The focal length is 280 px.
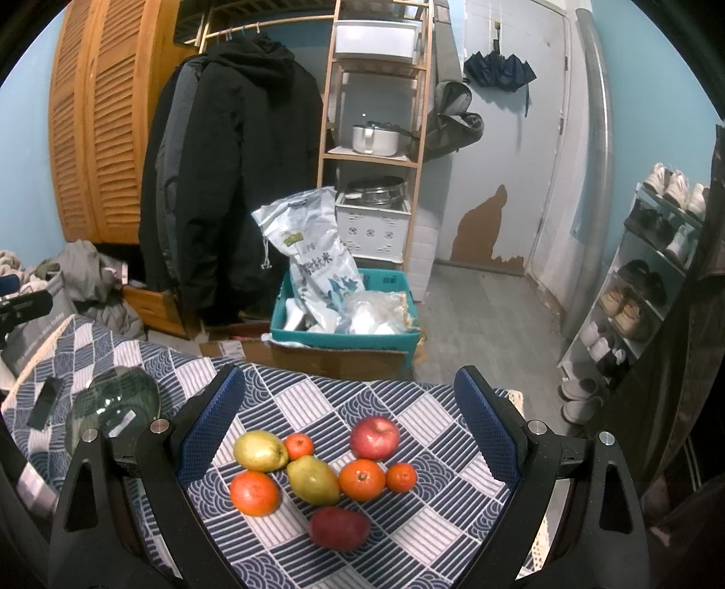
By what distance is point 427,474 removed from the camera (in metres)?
0.353

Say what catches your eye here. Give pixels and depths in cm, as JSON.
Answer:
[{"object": "small tangerine", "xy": [298, 446], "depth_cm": 35.1}, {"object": "red apple", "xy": [375, 437], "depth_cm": 35.0}, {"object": "dark red fruit", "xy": [339, 528], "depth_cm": 23.9}, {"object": "yellow-green pear", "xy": [260, 451], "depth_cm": 31.3}]

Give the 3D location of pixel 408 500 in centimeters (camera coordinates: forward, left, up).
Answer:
(31.8, -8.4, -30.0)

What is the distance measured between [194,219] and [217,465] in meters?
0.530

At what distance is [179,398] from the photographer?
0.413 metres

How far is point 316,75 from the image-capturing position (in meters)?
0.828

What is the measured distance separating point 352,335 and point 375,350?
7.2 cm

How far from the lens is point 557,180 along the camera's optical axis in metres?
1.270

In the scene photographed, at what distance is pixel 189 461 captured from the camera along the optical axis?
64mm

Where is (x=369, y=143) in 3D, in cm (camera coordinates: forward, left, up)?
(74.1, -5.6, 44.0)

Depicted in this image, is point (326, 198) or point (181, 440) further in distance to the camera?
point (326, 198)

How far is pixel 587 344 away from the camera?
0.821m

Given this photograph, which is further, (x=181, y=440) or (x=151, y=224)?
(x=151, y=224)

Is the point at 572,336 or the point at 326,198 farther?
the point at 572,336

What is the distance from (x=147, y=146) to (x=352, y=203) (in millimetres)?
681

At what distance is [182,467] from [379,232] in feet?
2.620

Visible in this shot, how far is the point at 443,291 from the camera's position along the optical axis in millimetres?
1479

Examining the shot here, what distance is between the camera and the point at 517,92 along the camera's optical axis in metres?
1.057
